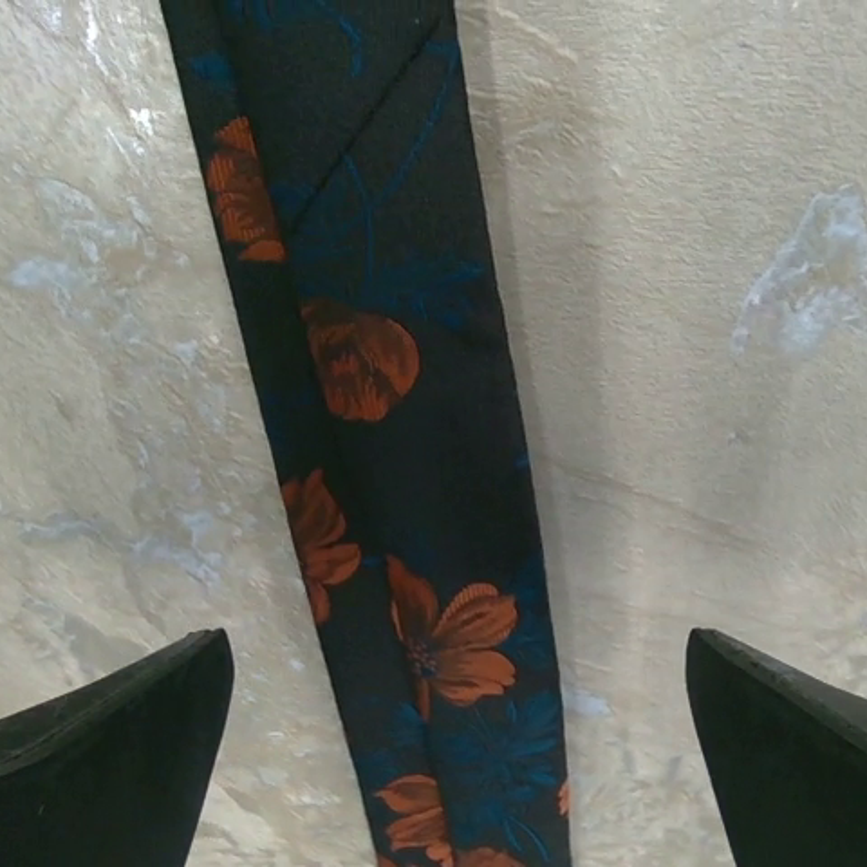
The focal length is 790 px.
Query: what's the forward distance to the fabric at [318, 80] from the fingertips along the gripper's pointing direction
I need it in mm.
Result: 38 mm
